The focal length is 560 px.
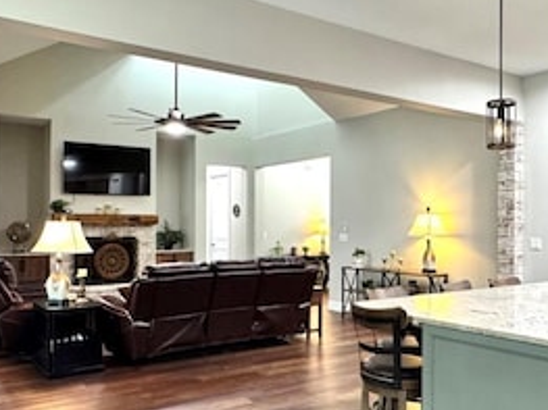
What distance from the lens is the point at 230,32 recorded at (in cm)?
397

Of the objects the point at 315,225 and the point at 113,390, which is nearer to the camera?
the point at 113,390

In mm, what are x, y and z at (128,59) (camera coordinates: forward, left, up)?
(10510, 2739, 2705)

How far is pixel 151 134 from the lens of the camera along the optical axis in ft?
35.6

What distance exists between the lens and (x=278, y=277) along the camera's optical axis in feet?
19.6

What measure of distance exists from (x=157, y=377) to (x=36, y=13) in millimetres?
3149

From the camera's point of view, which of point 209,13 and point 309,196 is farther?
point 309,196

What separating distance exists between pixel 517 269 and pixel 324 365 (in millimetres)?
2351

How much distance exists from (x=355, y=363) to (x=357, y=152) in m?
3.95

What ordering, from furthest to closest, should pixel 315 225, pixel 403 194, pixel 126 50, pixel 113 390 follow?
pixel 315 225
pixel 403 194
pixel 113 390
pixel 126 50

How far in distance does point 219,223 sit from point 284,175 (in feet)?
6.89

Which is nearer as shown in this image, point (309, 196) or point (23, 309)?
point (23, 309)

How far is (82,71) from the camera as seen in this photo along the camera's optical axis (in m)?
10.1

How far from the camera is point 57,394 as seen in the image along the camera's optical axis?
4376mm

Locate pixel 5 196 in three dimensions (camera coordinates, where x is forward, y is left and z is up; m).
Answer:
(10.26, 4.99, 0.13)

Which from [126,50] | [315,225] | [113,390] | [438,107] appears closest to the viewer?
[126,50]

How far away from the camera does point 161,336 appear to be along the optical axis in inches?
211

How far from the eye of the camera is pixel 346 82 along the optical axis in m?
4.65

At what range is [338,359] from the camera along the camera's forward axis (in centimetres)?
561

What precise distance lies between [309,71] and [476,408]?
9.23 feet

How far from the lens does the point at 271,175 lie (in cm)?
1214

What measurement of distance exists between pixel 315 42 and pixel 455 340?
272 centimetres

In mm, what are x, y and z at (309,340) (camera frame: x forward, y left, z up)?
(6478, -413, -1607)
